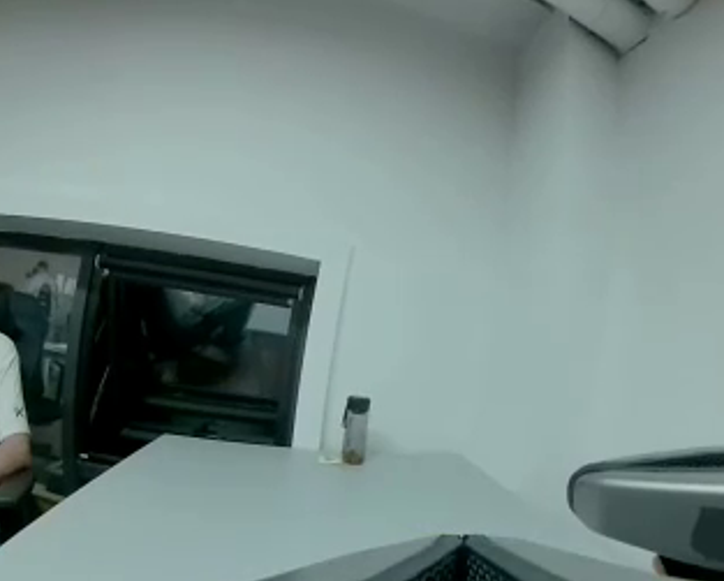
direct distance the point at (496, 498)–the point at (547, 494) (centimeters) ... 19.8
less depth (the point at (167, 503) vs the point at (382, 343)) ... point at (167, 503)
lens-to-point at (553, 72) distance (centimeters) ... 113.9
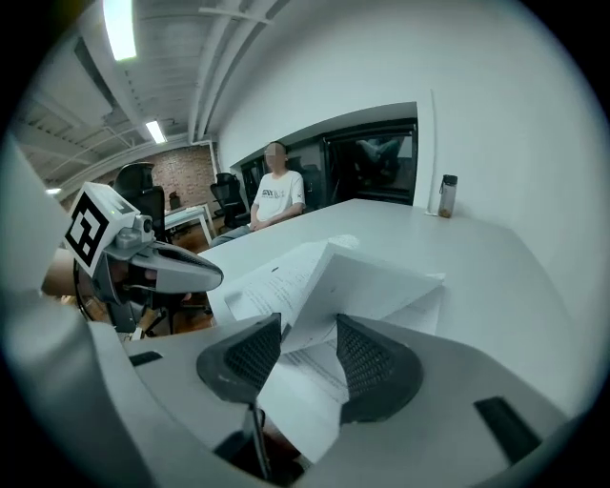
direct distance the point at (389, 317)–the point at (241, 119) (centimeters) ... 285.5
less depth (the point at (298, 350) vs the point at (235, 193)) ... point at (298, 350)
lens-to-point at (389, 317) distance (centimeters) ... 16.1
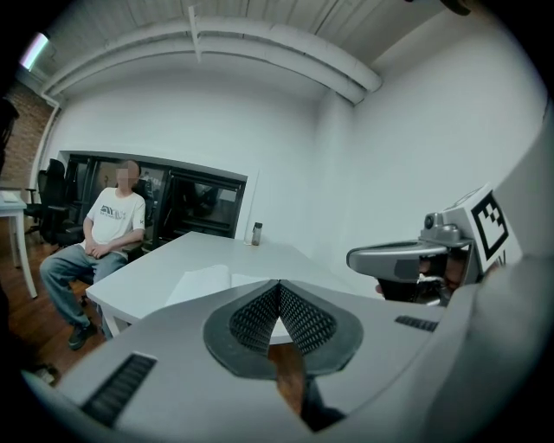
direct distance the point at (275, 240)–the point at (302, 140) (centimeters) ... 113.3
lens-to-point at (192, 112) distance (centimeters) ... 97.9
